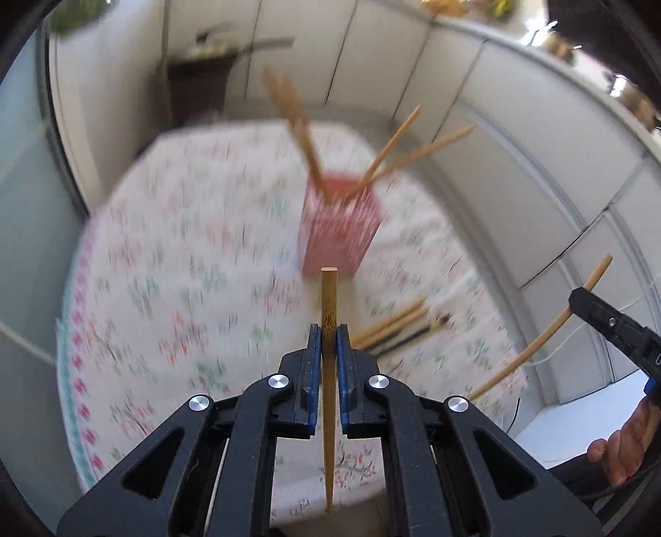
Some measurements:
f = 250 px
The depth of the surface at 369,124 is one hundred twenty-six centimetres.
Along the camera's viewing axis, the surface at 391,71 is ninety-seven centimetres out.
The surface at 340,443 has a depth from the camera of twenty centimetres.
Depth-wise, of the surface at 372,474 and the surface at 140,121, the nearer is the surface at 372,474.
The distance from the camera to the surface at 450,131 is eighty-seven centimetres.
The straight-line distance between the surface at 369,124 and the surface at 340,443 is one hundred forty-six centimetres.
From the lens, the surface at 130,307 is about twenty-two centimetres away.
